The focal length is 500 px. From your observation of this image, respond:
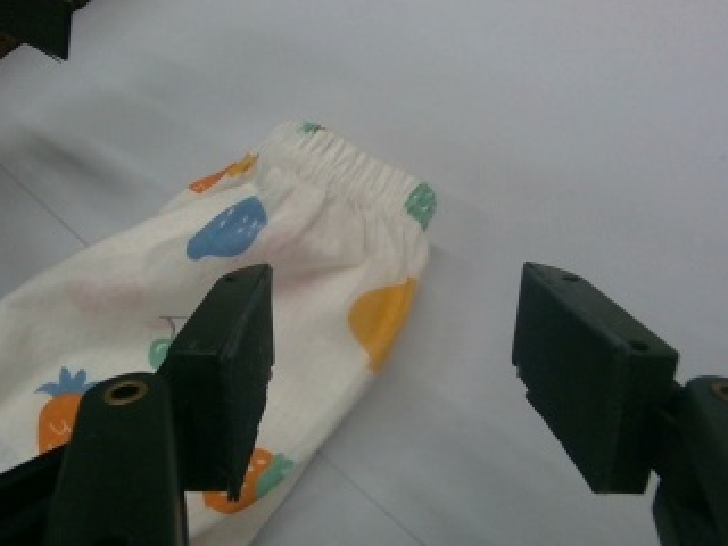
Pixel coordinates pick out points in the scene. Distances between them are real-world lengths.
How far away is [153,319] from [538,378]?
133 mm

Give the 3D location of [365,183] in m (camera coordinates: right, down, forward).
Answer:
(0.000, -0.030, 0.167)

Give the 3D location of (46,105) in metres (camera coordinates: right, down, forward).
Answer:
(-0.191, -0.101, 0.290)

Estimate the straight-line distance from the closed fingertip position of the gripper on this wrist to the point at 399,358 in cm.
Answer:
5.8

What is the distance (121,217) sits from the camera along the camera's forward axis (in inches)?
8.94

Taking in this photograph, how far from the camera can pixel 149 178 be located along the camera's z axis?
23.9cm

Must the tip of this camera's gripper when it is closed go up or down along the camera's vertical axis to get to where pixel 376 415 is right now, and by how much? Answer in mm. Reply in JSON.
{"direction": "down", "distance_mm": 39}

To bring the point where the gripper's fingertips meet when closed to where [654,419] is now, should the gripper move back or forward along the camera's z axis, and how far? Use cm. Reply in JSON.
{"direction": "back", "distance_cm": 4.1}

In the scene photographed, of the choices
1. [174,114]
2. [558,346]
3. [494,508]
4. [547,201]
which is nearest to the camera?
[558,346]

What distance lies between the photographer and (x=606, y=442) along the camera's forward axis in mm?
74

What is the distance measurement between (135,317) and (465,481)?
121 mm

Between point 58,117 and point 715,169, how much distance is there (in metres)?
0.328

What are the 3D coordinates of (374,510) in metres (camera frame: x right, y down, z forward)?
(0.003, 0.068, 0.142)

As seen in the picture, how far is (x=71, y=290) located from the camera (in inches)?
6.60

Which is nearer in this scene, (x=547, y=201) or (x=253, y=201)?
(x=253, y=201)

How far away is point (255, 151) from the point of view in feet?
0.640

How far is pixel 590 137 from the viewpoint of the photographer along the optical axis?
0.204m

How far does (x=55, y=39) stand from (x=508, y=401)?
0.706 feet

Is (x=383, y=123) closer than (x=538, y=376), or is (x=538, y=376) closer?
(x=538, y=376)

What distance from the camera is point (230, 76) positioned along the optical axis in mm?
273

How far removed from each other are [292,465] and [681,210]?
6.26 inches

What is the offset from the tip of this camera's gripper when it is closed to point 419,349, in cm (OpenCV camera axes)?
(1.3, 1.9, 5.4)

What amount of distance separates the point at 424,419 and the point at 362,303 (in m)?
0.041

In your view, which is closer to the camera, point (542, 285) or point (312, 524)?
point (542, 285)

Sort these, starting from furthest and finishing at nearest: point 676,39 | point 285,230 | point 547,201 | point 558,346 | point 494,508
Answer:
1. point 676,39
2. point 547,201
3. point 285,230
4. point 494,508
5. point 558,346

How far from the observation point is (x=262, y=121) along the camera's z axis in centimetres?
24.6

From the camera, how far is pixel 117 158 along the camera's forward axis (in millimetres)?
252
